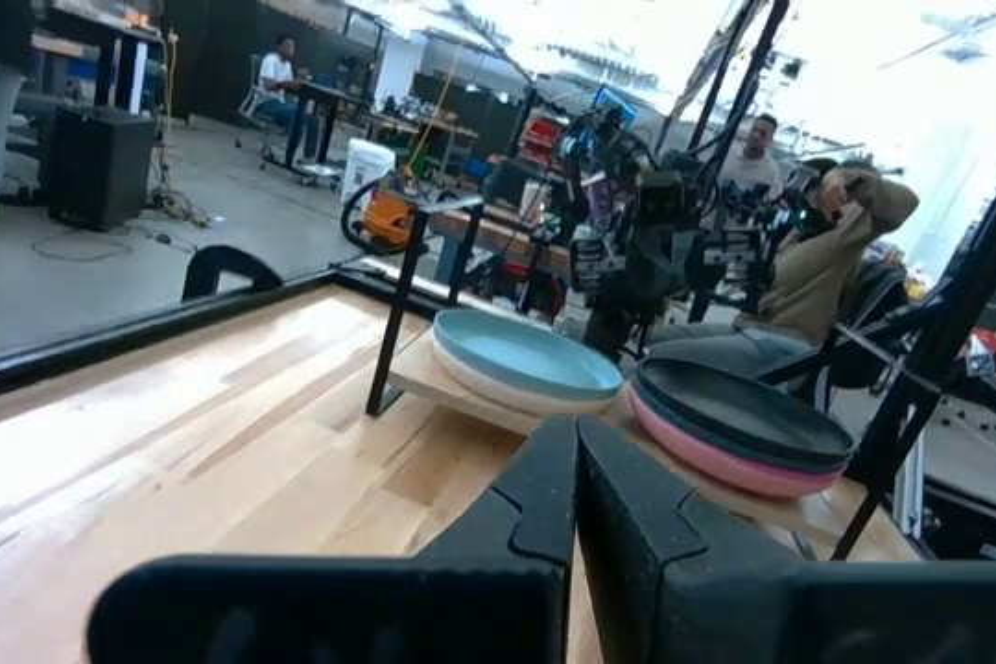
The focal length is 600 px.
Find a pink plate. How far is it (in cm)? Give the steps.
Location: (766, 480)
Edges: (641, 421), (817, 491)
Size in the image = sqrt((817 - 641)**2 + (491 - 421)**2) = 189 px
Actual size ~ 14.7 cm
Depth = focal length * actual size / size in the image = 600 * 14.7 / 189 = 46.7 cm
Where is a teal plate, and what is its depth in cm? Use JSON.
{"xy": [545, 351], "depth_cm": 63.3}
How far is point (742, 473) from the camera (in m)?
0.456
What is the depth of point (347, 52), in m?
4.465
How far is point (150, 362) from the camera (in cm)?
47.7
